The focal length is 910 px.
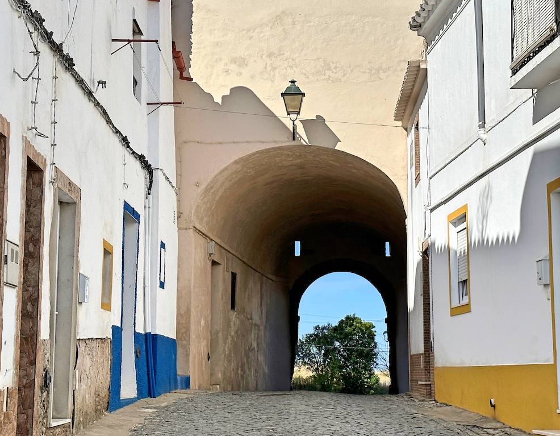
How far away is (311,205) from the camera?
2213 centimetres

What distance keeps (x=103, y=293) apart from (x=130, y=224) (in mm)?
2013

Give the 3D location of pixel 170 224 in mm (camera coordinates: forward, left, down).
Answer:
(15023, 1800, 111)

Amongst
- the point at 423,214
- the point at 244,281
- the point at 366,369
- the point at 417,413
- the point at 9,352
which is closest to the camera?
the point at 9,352

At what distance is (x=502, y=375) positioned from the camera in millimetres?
10441

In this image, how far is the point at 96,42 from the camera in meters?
10.4

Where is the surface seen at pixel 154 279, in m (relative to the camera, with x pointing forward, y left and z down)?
(13.51, 1.85, 0.91)

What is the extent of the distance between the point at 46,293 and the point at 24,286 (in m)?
0.30

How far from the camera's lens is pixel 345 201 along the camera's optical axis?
2134 centimetres

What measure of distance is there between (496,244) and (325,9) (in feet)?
22.5

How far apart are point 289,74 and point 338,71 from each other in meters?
0.85

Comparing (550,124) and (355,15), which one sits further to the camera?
(355,15)

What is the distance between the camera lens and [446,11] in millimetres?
13160

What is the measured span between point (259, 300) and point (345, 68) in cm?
876

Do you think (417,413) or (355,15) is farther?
(355,15)

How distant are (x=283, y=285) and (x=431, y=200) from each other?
44.1 ft

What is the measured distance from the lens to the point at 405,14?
15916 mm

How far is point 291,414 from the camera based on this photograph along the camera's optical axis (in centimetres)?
1088

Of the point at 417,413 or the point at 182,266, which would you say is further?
the point at 182,266

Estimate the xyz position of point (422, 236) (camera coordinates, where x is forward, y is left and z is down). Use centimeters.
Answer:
(1504, -235, 30)

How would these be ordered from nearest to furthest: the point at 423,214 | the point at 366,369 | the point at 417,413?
the point at 417,413, the point at 423,214, the point at 366,369

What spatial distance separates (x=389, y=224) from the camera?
2190 cm

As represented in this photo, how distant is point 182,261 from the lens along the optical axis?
51.9ft
